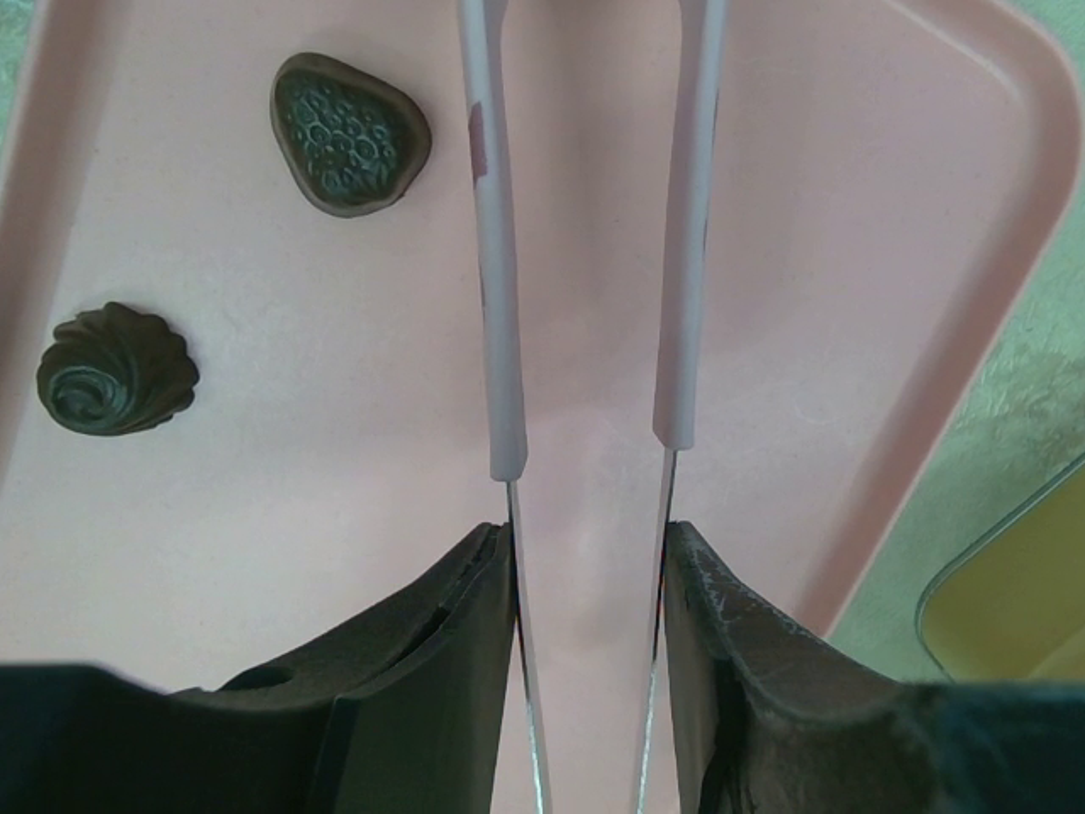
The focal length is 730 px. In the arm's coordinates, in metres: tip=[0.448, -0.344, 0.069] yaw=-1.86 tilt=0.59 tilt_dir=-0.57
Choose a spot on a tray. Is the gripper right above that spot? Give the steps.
Tray: at (155, 551)
Where the gripper would land: (564, 462)
Error right in the picture ≈ -0.103 m
Error up in the picture ≈ -0.019 m
Picture right, in the arm's axes = (cos(yaw), sin(yaw)) = (cos(-1.86), sin(-1.86)) = (-0.285, -0.958)
Picture up, in the arm's axes = (-sin(yaw), cos(yaw)) = (0.958, -0.285)
Move = error right * picture right + error up * picture up = -0.103 * (-0.285, -0.958) + (-0.019) * (0.958, -0.285) = (0.011, 0.104) m
New position = tip + move = (0.448, -0.344) + (0.011, 0.104) = (0.459, -0.240) m
Length of the move = sqrt(0.011^2 + 0.104^2) = 0.105 m
Lined up (within 0.02 m)? 0.105 >= 0.02, so no
